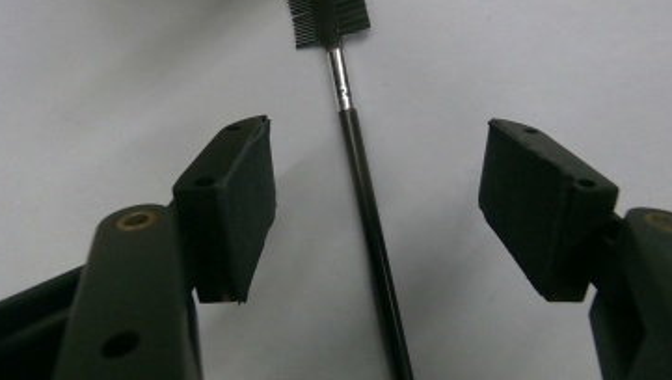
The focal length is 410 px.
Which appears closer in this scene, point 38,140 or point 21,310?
point 21,310

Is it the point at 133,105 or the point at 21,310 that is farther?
the point at 133,105

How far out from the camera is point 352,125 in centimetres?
13.1

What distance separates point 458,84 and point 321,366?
10.2 cm

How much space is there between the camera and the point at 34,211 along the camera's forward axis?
132 mm

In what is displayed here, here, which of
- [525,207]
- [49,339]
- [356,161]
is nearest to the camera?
[49,339]

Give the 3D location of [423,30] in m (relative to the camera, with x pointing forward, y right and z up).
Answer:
(0.135, 0.030, 0.054)

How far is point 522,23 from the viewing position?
13.4 centimetres

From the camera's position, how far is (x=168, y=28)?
0.445ft

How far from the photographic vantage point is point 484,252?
130mm

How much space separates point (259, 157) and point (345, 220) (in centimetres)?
4.2

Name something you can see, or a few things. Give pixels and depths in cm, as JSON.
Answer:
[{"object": "brow brush", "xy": [362, 194], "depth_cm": 13.0}]

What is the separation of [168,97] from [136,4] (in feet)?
0.110

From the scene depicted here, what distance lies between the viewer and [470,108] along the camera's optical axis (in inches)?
5.22

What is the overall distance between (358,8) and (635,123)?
102 millimetres

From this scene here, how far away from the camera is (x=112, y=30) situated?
0.445 feet

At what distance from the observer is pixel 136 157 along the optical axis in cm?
13.3

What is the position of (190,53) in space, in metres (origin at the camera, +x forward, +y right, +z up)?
(0.135, -0.048, 0.045)
